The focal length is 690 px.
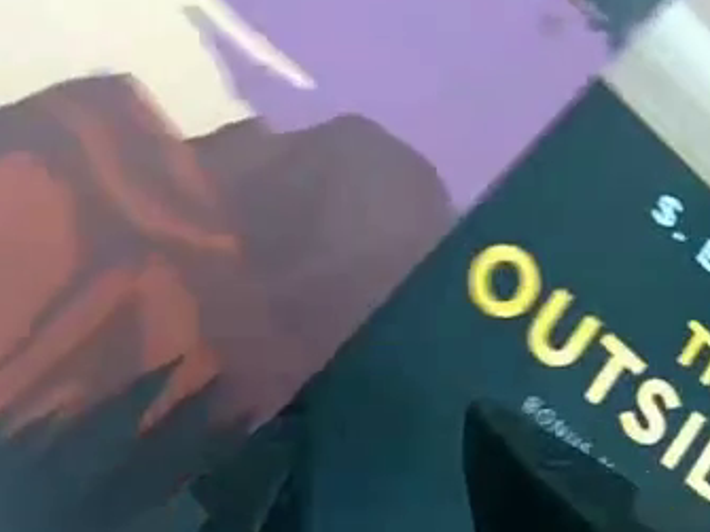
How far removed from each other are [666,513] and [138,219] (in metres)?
0.089

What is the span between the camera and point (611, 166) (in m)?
0.139

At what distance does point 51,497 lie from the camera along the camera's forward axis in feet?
0.402

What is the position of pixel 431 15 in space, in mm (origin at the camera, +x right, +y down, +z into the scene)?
(14, -46, 131)

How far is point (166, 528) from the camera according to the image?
0.202 feet

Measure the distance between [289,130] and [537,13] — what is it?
5.6cm

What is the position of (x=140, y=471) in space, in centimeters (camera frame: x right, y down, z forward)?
(-3.9, 3.8, 12.1)

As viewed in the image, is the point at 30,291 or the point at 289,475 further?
the point at 30,291

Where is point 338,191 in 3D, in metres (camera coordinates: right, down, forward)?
(-0.003, -0.013, 0.124)

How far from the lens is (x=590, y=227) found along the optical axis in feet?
0.449

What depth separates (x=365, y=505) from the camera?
0.123m

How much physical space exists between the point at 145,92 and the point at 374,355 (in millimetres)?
60

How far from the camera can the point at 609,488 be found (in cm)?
7.3

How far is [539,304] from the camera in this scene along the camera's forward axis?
0.133 m

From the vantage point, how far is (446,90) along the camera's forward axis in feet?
0.430

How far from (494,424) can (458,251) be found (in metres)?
0.045

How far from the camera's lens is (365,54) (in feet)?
0.417

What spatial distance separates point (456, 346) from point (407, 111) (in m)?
0.044

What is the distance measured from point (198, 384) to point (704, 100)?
134 mm

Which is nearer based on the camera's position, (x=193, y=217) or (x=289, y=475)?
(x=289, y=475)

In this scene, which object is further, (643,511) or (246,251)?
(246,251)
